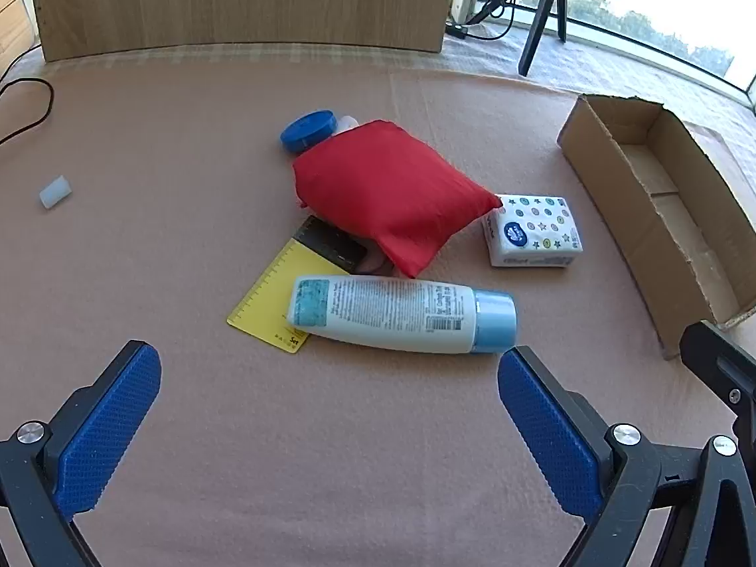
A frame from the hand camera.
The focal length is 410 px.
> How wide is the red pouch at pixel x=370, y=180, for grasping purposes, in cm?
11.4 cm
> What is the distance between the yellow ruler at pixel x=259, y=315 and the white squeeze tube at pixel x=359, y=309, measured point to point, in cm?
6.7 cm
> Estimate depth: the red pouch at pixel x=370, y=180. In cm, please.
26.4 cm
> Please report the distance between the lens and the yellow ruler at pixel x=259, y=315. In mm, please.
261 mm
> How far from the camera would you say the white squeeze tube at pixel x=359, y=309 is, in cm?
24.2 cm
